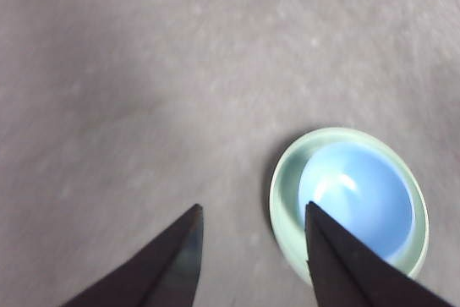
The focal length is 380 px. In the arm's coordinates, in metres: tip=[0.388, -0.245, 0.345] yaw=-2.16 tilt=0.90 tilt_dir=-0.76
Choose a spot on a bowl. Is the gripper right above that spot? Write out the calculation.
Bowl: at (340, 168)
Going straight down, the gripper lands at: (193, 304)
Offset right in the image ≈ 0.170 m
Offset up in the image ≈ 0.153 m
Image right, in the arm's axes = (cos(yaw), sin(yaw)) = (cos(-2.16), sin(-2.16)) = (-0.556, -0.831)
Image up, in the arm's axes = (-sin(yaw), cos(yaw)) = (0.831, -0.556)
Move = offset right · image right + offset up · image up = 0.170 · (-0.556, -0.831) + 0.153 · (0.831, -0.556) = (0.033, -0.226) m
Goal = tip + move = (0.388, -0.245) + (0.033, -0.226) = (0.421, -0.471) m
Distance to move = √(0.033² + (-0.226)²) = 0.228 m
Lined up (within 0.02 m)? 0.228 ≥ 0.02, so no
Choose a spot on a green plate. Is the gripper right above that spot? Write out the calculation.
Green plate: at (287, 227)
Going straight down, the gripper lands at: (193, 304)
Offset right in the image ≈ 0.101 m
Offset up in the image ≈ 0.079 m
Image right, in the arm's axes = (cos(yaw), sin(yaw)) = (cos(-2.16), sin(-2.16)) = (-0.556, -0.831)
Image up, in the arm's axes = (-sin(yaw), cos(yaw)) = (0.831, -0.556)
Move = offset right · image right + offset up · image up = 0.101 · (-0.556, -0.831) + 0.079 · (0.831, -0.556) = (0.009, -0.128) m
Goal = tip + move = (0.388, -0.245) + (0.009, -0.128) = (0.397, -0.373) m
Distance to move = √(0.009² + (-0.128)²) = 0.128 m
Lined up (within 0.02 m)? 0.128 ≥ 0.02, so no
